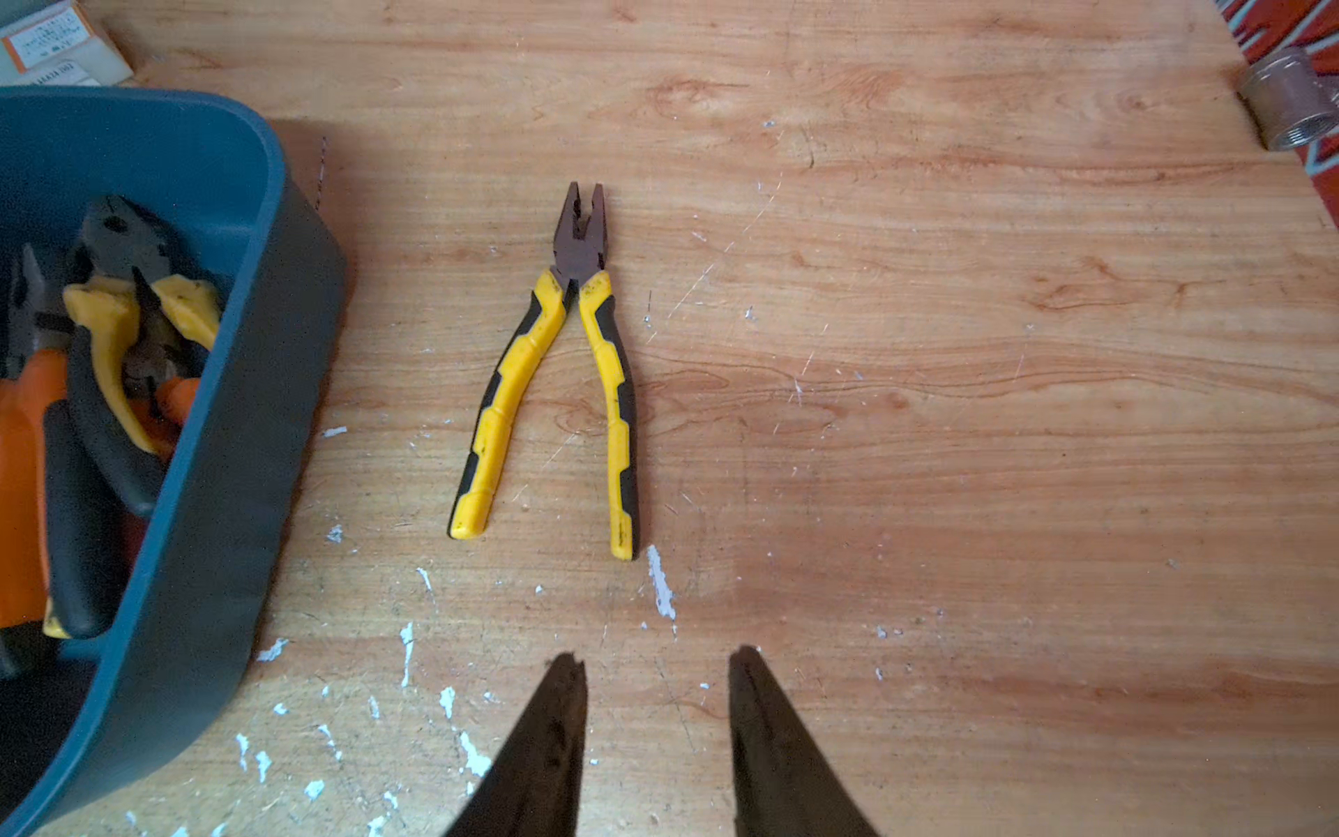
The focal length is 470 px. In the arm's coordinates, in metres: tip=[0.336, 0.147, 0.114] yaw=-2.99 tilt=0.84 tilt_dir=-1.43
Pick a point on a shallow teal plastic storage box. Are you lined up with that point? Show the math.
Shallow teal plastic storage box: at (100, 722)
Spot straight below the gripper: (654, 643)
Error right in the image ~ -0.152 m
Error up in the image ~ -0.017 m
Image right, in the arm's axes = (cos(yaw), sin(yaw)) = (cos(-2.99), sin(-2.99)) = (-0.989, -0.151)
Image up, in the arm's axes = (-sin(yaw), cos(yaw)) = (0.151, -0.989)
Move = error right * image right + error up * image up = -0.152 * (-0.989, -0.151) + (-0.017) * (0.151, -0.989) = (0.148, 0.040) m
Goal = tip + move = (0.336, 0.147) + (0.148, 0.040) = (0.484, 0.187) m
Length of the move = sqrt(0.148**2 + 0.040**2) = 0.153 m
Lined up (within 0.02 m)? 0.153 >= 0.02, so no
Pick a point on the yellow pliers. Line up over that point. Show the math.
Yellow pliers: at (579, 277)
Spot straight below the gripper: (654, 643)
Error right in the image ~ -0.038 m
Error up in the image ~ 0.148 m
Image right, in the arm's axes = (cos(yaw), sin(yaw)) = (cos(-2.99), sin(-2.99)) = (-0.989, -0.151)
Image up, in the arm's axes = (-sin(yaw), cos(yaw)) = (0.151, -0.989)
Move = error right * image right + error up * image up = -0.038 * (-0.989, -0.151) + 0.148 * (0.151, -0.989) = (0.060, -0.141) m
Goal = tip + move = (0.336, 0.147) + (0.060, -0.141) = (0.396, 0.006) m
Length of the move = sqrt(0.060**2 + (-0.141)**2) = 0.153 m
Lined up to begin with (within 0.02 m)? 0.153 >= 0.02, so no
